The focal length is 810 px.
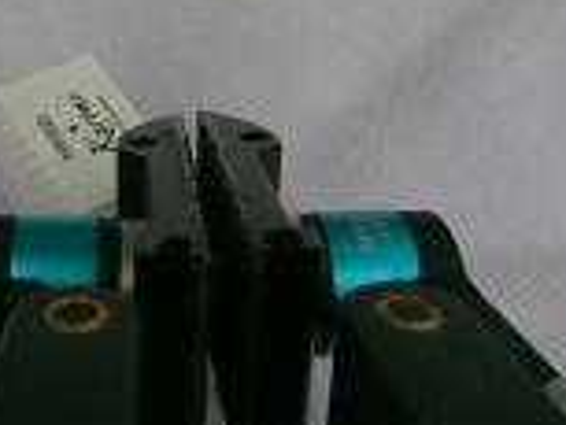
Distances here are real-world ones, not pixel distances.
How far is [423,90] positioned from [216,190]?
0.268 ft

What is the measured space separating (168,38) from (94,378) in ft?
0.391

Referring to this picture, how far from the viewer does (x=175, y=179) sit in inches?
3.84

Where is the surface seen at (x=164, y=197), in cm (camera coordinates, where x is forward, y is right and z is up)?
(9.2, -1.4, 0.2)

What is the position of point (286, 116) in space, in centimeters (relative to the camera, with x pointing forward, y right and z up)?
(16.6, 0.0, 2.0)

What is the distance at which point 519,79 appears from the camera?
0.581 feet

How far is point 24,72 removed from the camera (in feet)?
0.531

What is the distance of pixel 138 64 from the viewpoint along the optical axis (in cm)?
16.6

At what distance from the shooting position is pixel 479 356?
0.071 metres

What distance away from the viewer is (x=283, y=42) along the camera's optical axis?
0.569 ft

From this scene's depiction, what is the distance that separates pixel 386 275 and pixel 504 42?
0.107 meters

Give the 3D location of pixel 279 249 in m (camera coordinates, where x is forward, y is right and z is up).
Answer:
(0.084, -0.001, -0.004)

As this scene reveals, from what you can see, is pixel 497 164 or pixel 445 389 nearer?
pixel 445 389

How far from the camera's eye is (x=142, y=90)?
0.537 ft

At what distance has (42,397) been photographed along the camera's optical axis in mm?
60

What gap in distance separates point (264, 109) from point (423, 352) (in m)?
0.101

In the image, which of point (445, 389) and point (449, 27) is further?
point (449, 27)

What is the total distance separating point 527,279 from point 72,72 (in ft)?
0.314

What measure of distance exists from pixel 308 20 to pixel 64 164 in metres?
0.062

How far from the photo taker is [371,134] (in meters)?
0.166
